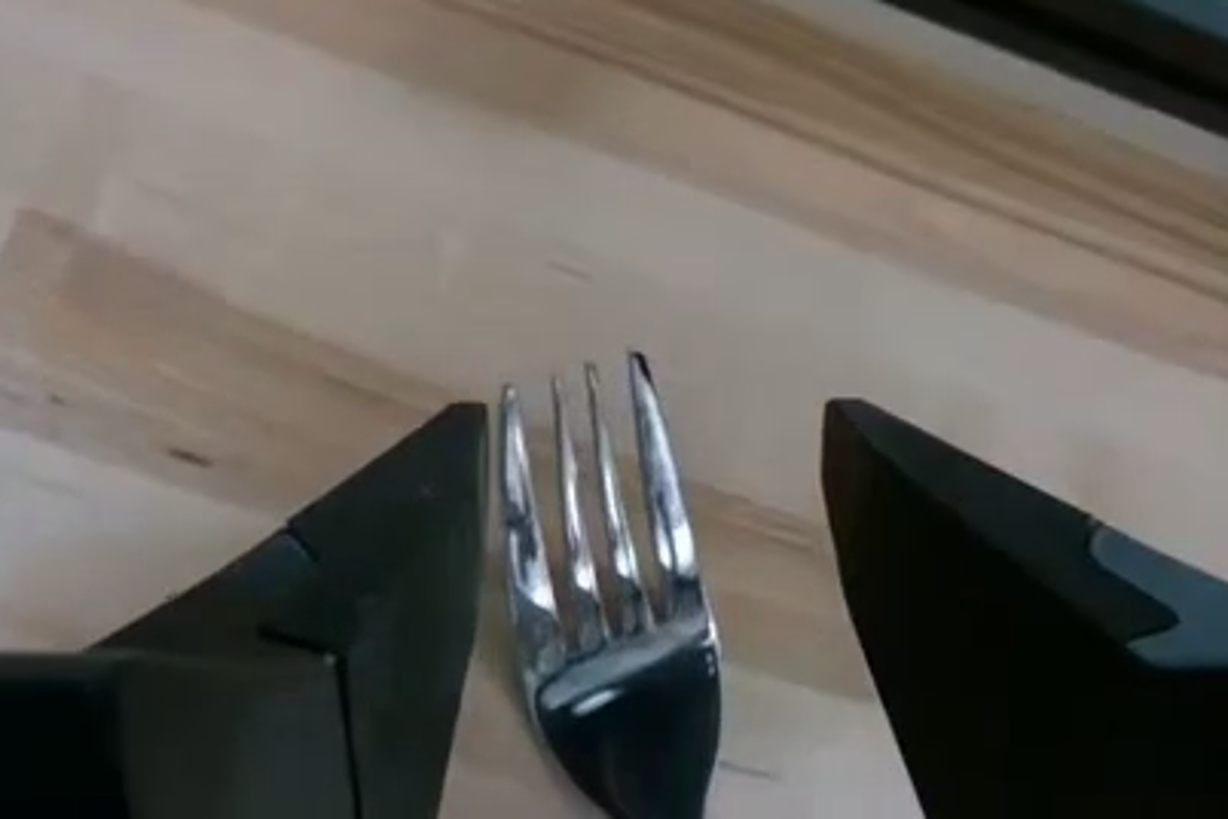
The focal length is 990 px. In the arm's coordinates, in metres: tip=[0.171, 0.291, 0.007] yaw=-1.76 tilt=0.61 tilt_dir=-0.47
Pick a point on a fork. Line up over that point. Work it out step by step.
Fork: pixel (636, 704)
Where the gripper would land: (637, 455)
Error right in the picture ≈ -0.001 m
Error up in the picture ≈ -0.029 m
Picture right, in the arm's axes = (cos(yaw), sin(yaw)) = (cos(-1.76), sin(-1.76)) = (-0.188, -0.982)
Picture up, in the arm's axes = (-sin(yaw), cos(yaw)) = (0.982, -0.188)
Move = error right × picture right + error up × picture up = -0.001 × (-0.188, -0.982) + (-0.029) × (0.982, -0.188) = (-0.028, 0.006) m
New position = tip + move = (0.171, 0.291) + (-0.028, 0.006) = (0.143, 0.297) m
Length of the move = √((-0.028)² + 0.006²) = 0.029 m
Lined up already (within 0.02 m)? 0.029 ≥ 0.02, so no
